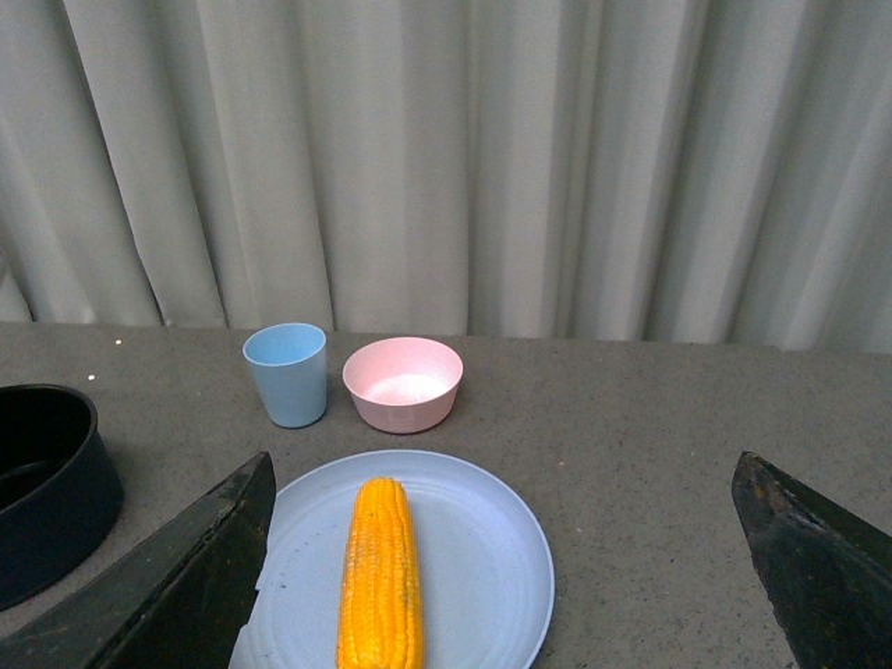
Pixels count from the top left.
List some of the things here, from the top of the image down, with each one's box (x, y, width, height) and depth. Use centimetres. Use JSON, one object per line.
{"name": "gray curtain", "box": [0, 0, 892, 351], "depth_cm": 59.5}
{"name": "blue cup", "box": [243, 323, 85, 105], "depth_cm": 50.0}
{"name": "pink bowl", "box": [343, 337, 120, 96], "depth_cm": 60.2}
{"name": "black pot", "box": [0, 385, 123, 225], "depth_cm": 38.4}
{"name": "light blue plate", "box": [230, 450, 325, 219], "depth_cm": 40.2}
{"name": "yellow corn cob", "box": [337, 478, 87, 191], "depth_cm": 32.4}

